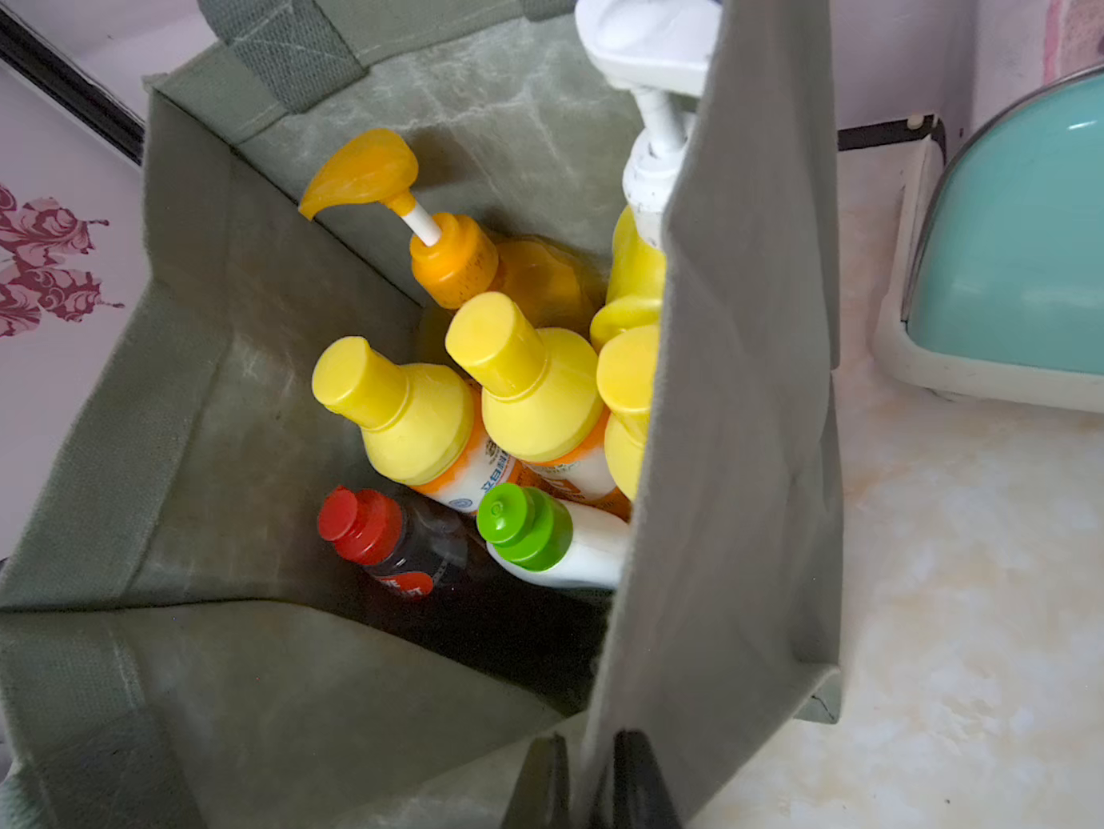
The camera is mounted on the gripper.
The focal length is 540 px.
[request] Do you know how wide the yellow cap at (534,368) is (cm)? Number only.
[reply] 4.6
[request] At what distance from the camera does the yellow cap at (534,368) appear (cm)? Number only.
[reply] 20.1
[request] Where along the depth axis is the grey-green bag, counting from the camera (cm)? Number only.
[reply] 17.9
